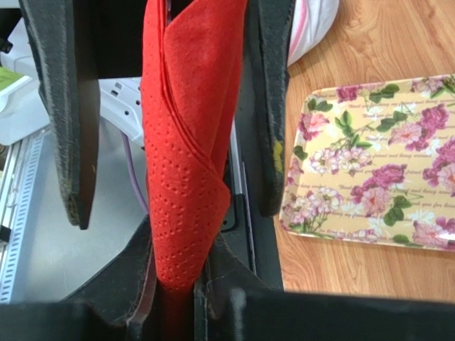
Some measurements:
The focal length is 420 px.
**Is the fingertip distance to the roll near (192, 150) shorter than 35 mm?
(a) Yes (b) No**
b

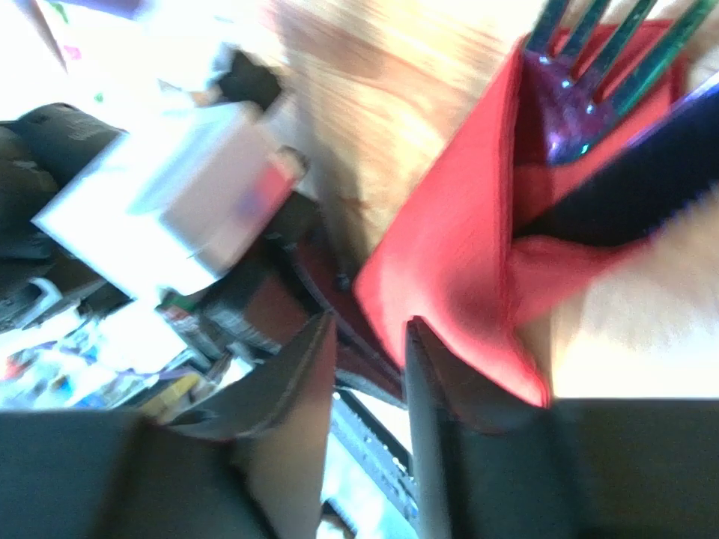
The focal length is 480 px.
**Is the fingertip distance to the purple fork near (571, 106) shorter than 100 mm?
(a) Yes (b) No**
a

